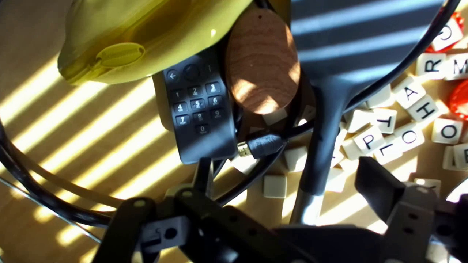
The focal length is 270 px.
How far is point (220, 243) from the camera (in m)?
0.09
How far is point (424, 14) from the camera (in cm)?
15.8
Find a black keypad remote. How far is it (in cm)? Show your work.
Location: (197, 90)
Edges: (171, 111), (229, 100)
Apparent size = √((229 − 171)² + (111 − 100)²) = 59 px
True size ≈ 4.3 cm
Depth = focal length × true size ÷ apparent size = 270 × 4.3 ÷ 59 = 19.7 cm
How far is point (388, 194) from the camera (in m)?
0.13
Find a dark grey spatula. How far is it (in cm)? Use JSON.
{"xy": [356, 35], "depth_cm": 17.2}
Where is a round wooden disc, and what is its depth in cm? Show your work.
Location: (262, 60)
Edges: (226, 68), (296, 54)
Apparent size = √((296 − 226)² + (68 − 54)²) = 71 px
True size ≈ 4.9 cm
Depth = focal length × true size ÷ apparent size = 270 × 4.9 ÷ 71 = 18.6 cm
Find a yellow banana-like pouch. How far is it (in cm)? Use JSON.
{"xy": [130, 37], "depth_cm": 15.4}
